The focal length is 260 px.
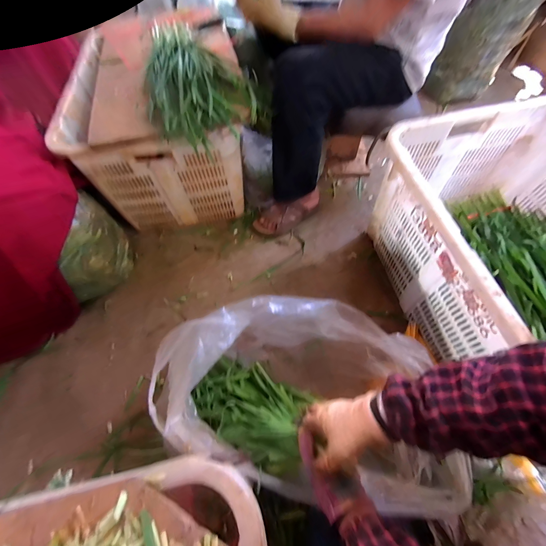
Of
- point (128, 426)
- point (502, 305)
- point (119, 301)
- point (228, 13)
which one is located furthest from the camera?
point (228, 13)

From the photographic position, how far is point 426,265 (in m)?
0.569

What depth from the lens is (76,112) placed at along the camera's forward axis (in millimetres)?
723

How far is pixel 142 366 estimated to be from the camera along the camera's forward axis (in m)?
0.710

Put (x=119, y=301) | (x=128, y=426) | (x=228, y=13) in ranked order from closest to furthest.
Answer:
(x=128, y=426)
(x=119, y=301)
(x=228, y=13)

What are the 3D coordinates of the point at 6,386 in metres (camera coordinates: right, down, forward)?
(-0.724, 0.308, 0.710)

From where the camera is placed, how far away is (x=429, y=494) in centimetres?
45.2

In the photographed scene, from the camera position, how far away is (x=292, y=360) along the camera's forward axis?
689 mm

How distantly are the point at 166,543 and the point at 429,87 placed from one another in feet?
5.264

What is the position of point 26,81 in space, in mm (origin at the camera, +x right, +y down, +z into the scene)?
(-691, -537, 733)

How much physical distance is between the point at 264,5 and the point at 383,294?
2.648 feet

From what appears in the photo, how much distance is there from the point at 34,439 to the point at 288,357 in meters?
0.649

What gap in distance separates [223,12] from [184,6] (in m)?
0.132

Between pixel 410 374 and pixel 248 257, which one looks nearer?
pixel 410 374

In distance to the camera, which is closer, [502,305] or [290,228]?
[502,305]

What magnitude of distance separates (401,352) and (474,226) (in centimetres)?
39.5

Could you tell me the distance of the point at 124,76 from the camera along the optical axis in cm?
67.9

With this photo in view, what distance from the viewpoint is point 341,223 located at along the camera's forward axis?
910mm

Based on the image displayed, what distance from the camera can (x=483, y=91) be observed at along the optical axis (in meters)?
1.130

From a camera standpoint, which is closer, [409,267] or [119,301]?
[409,267]

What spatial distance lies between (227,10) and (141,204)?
0.769m

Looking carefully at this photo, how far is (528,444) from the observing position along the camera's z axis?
26.4 cm

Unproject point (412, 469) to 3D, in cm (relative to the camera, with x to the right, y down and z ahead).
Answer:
(27.2, 38.3, 51.0)
